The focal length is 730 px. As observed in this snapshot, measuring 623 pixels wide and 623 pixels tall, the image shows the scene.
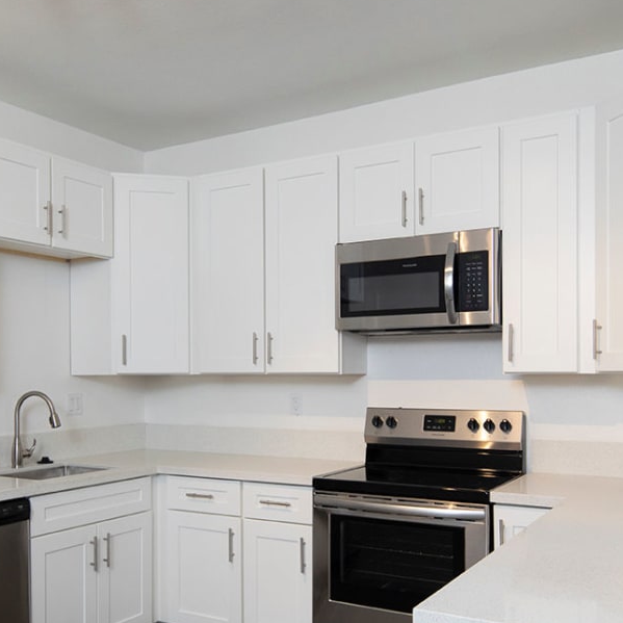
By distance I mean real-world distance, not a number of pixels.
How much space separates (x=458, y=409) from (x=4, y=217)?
2170 millimetres

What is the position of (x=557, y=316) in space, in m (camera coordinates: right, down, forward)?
(0.95, 0.03, 2.89)

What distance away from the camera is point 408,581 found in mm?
2837

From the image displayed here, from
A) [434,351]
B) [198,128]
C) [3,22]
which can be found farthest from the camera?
[198,128]

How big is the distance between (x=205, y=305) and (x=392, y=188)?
1.10 metres

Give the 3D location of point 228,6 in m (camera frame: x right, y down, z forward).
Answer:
(-0.30, -1.08, 2.73)

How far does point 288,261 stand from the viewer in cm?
348

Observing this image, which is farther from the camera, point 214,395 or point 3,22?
point 214,395

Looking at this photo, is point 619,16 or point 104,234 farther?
point 104,234

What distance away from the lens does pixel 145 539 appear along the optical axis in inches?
133

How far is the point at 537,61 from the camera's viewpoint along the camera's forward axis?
3.31 metres

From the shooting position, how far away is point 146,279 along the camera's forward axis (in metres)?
3.75

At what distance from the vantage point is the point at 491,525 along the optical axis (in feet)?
8.72

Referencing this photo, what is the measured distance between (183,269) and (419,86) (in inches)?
56.1

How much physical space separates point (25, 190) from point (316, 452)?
73.0 inches

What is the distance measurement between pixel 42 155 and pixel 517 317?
220cm

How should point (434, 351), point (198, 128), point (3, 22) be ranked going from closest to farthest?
point (3, 22) < point (434, 351) < point (198, 128)

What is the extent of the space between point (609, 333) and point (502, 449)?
76 centimetres

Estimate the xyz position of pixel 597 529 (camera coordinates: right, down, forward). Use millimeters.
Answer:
(761, 584, 1946)

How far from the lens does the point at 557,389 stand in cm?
317

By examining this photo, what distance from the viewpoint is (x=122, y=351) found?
12.3 ft

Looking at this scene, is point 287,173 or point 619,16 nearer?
point 619,16

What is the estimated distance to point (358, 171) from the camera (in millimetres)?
3348
